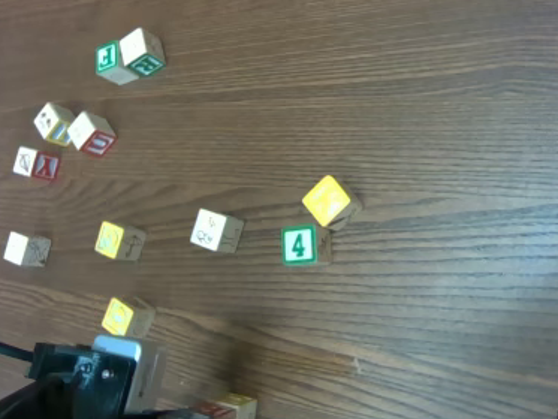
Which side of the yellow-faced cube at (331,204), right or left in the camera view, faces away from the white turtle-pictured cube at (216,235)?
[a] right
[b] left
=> a
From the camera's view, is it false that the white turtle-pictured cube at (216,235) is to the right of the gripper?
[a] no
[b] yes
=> b
